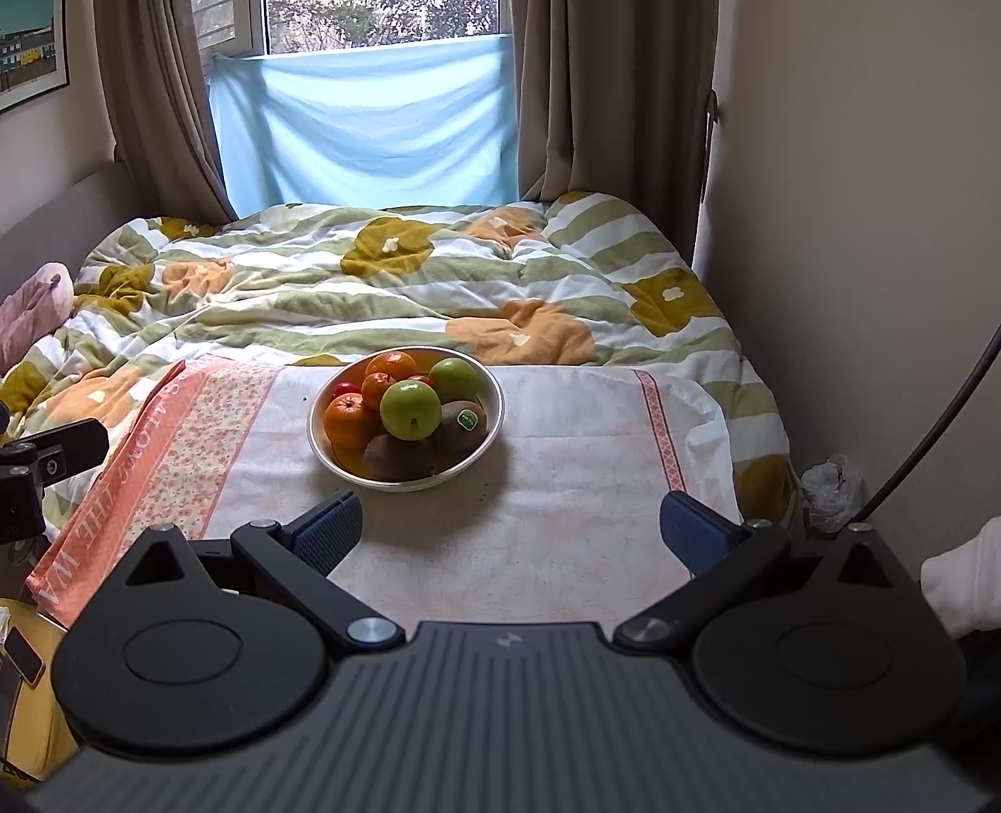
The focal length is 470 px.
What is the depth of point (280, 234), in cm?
126.4
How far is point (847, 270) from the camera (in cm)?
71.8
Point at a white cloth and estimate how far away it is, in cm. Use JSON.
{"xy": [547, 529], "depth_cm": 39.0}
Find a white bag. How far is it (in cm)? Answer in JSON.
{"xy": [832, 486], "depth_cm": 70.5}
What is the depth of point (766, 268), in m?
1.034
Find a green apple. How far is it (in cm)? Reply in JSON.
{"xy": [411, 408], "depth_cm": 39.1}
